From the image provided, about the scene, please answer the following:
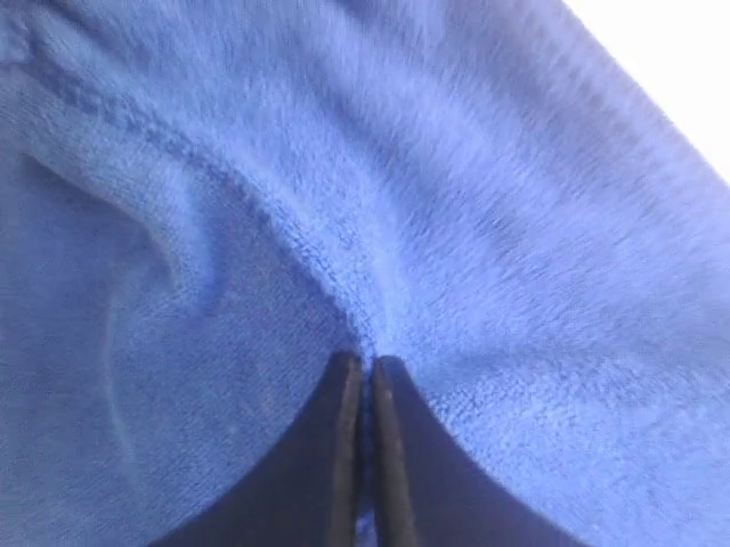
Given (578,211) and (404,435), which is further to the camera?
(578,211)

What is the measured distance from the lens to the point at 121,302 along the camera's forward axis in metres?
0.16

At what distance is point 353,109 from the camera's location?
0.16 meters

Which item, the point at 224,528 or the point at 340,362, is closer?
the point at 224,528

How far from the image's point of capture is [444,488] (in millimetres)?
71

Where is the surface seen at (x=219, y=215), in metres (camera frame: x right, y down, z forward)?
(-0.039, -0.009, 0.153)

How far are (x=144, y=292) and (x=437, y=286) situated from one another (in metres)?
0.08

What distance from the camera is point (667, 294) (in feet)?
0.53

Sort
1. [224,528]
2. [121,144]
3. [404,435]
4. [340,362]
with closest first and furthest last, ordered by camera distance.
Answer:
[224,528] < [404,435] < [340,362] < [121,144]

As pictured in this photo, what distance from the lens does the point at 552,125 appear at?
16.3cm

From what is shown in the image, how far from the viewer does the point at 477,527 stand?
0.204 feet

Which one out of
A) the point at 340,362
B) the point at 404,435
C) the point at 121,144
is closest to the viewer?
the point at 404,435

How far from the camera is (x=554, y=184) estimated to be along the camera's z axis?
0.532ft

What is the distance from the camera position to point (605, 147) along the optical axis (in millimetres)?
164

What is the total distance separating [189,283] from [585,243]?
0.368ft

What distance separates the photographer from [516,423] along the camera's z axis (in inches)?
6.05

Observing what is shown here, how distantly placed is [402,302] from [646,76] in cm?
9.6

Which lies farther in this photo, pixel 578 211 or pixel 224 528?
pixel 578 211

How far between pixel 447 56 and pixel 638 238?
0.08 m

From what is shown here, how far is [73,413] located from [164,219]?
0.201 ft

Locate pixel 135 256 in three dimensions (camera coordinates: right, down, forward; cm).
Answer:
(-6.5, 0.2, 16.0)

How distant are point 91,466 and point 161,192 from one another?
7.9 cm

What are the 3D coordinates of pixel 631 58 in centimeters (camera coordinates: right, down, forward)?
(7.8, -5.5, 16.4)
